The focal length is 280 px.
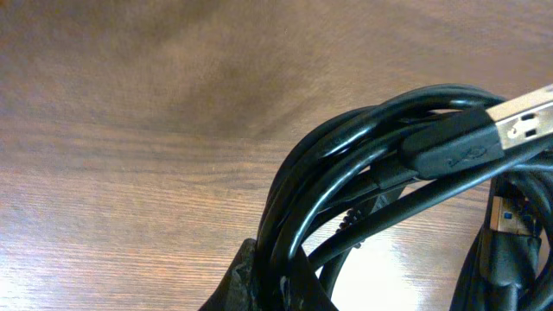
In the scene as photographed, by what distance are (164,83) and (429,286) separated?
28.9 cm

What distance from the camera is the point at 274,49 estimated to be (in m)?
0.218

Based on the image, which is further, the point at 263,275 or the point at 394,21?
the point at 394,21

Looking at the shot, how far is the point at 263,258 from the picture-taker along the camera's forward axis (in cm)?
8.3

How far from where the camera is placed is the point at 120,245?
201mm

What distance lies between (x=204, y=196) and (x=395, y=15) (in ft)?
0.722

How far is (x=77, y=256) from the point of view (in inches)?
7.67

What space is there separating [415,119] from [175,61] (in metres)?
0.177

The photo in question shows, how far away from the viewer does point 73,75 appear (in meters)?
0.189

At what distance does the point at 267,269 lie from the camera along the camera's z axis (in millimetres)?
81

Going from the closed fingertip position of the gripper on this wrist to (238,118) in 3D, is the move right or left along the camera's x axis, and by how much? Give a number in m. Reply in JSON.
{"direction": "left", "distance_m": 0.028}

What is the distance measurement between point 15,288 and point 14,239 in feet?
0.108

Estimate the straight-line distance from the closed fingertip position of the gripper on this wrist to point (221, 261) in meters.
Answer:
0.138

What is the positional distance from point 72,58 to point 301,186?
0.196 metres

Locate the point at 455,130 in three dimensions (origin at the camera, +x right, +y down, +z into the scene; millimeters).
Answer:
(45, -7, 71)

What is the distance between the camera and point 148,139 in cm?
20.1

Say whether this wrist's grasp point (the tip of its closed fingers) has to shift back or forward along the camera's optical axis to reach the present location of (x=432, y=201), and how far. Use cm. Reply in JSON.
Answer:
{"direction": "back", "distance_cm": 1.8}

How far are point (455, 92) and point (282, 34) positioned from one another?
0.544 feet

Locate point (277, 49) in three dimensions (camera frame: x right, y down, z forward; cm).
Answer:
(0.0, -8.3, 21.9)

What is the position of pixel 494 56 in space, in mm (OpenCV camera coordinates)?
(207, -95, 264)

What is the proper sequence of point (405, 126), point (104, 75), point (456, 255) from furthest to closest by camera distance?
1. point (456, 255)
2. point (104, 75)
3. point (405, 126)

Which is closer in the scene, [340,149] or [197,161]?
[340,149]

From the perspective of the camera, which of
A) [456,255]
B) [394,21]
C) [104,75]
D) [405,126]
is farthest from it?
[456,255]

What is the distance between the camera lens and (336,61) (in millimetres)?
230

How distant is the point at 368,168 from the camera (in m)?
0.080

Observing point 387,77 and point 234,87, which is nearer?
point 234,87

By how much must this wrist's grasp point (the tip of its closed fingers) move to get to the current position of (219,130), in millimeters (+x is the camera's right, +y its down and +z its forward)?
(-42, -54, 117)
